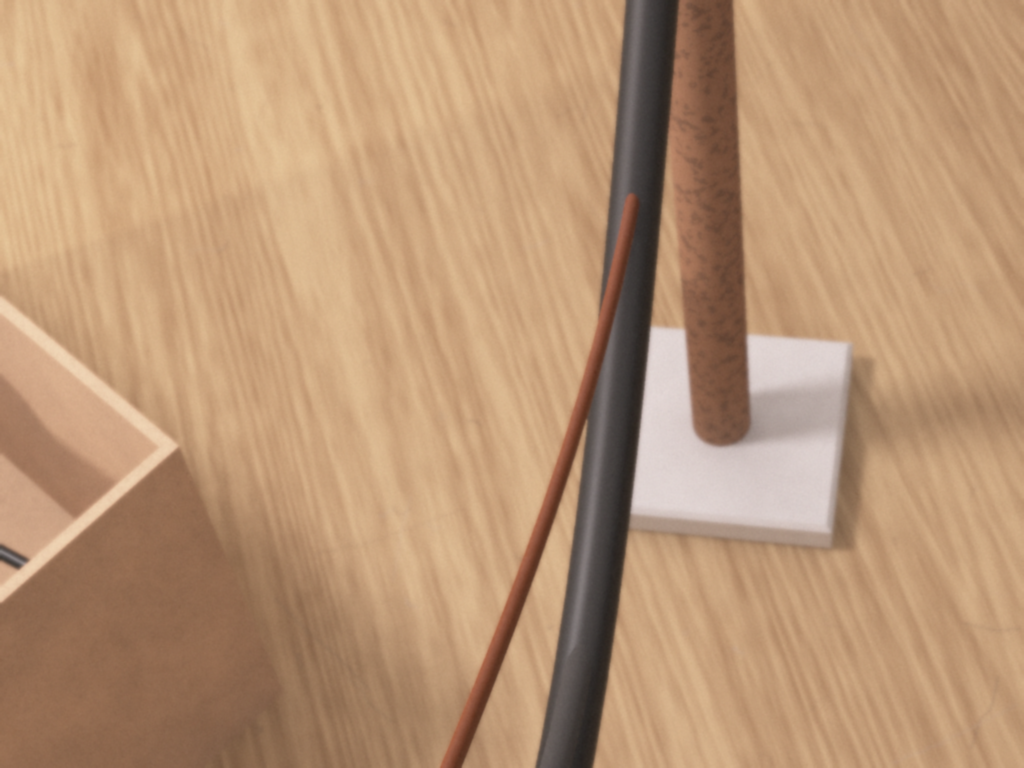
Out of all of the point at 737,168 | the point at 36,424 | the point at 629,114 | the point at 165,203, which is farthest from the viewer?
the point at 165,203

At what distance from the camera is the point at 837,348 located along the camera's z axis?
2.923 feet

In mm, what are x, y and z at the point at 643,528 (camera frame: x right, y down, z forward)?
(49, 54, 871)

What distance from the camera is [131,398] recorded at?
3.057 feet

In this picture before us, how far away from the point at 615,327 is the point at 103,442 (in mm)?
240

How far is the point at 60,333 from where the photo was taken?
0.95 metres

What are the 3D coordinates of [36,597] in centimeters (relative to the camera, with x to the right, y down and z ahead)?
(-14.2, 6.4, 70.0)

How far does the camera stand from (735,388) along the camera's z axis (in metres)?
0.84

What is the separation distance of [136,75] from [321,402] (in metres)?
0.20

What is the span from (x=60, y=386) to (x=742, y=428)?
0.26 m

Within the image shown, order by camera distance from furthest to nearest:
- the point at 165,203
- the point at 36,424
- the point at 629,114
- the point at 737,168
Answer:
the point at 165,203, the point at 36,424, the point at 737,168, the point at 629,114

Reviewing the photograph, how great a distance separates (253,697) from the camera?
2.747 feet

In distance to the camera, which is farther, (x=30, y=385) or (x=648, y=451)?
(x=648, y=451)

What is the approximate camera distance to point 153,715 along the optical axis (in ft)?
2.60

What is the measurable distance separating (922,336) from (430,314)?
19.5 cm

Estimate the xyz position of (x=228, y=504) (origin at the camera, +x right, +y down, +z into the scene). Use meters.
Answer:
(-0.109, 0.046, 0.900)

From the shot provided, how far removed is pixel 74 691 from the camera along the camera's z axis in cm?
74.6

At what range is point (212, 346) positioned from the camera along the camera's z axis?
94.2 cm

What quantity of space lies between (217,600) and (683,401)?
0.20m

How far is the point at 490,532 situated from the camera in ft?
2.89

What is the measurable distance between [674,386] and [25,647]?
0.29 metres

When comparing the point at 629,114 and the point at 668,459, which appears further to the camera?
the point at 668,459
